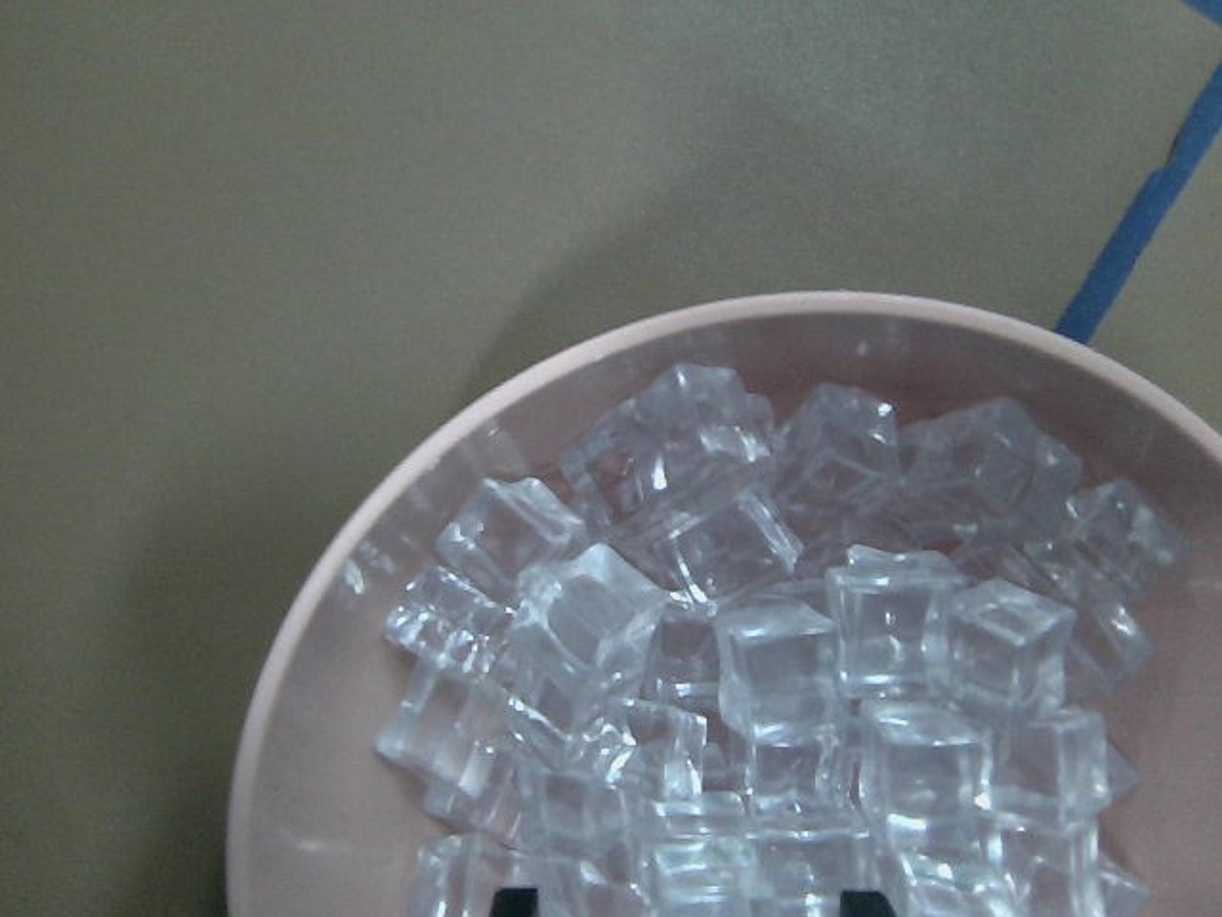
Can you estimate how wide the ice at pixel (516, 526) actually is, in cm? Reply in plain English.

A grasp on the ice at pixel (516, 526) requires a jaw opening of about 2.6 cm.

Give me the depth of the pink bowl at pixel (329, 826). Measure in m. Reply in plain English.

In this image, the depth of the pink bowl at pixel (329, 826) is roughly 0.183 m.

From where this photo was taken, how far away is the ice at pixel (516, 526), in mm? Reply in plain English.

Looking through the camera, the ice at pixel (516, 526) is about 188 mm away.

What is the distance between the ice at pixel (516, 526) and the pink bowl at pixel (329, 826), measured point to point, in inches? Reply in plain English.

The estimated distance from the pink bowl at pixel (329, 826) to the ice at pixel (516, 526) is 2.9 in.

